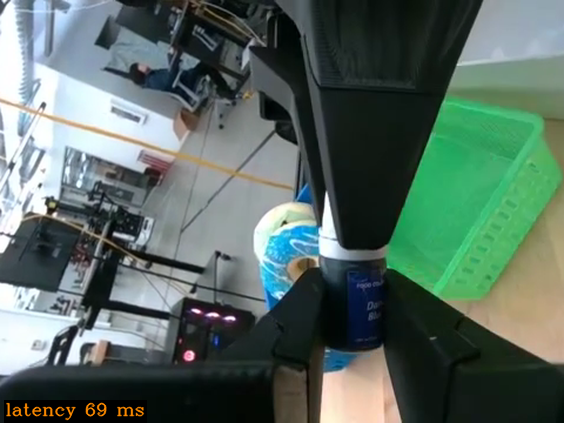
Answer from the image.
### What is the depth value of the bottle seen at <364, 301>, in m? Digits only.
0.09

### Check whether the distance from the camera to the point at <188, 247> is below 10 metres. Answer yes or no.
yes

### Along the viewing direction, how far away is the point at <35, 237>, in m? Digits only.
2.63

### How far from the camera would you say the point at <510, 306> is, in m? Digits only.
0.21

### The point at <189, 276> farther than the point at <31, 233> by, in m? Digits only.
0.93

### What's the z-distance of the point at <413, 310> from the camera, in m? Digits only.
0.08

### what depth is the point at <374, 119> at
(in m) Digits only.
0.08

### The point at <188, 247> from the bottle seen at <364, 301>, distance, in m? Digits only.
4.56

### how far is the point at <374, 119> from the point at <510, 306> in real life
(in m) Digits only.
0.19

